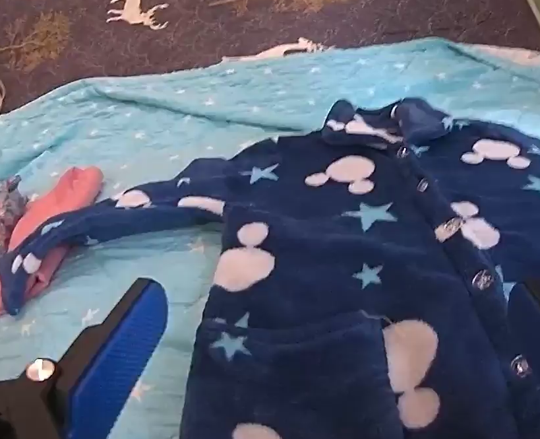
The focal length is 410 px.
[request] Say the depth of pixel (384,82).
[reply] 88.7cm
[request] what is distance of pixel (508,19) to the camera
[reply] 94.1cm
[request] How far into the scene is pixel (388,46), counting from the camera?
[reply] 93.8cm
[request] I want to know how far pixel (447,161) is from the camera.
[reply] 46.4cm
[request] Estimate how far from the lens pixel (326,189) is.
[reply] 44.8cm
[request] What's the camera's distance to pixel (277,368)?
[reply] 24.9cm
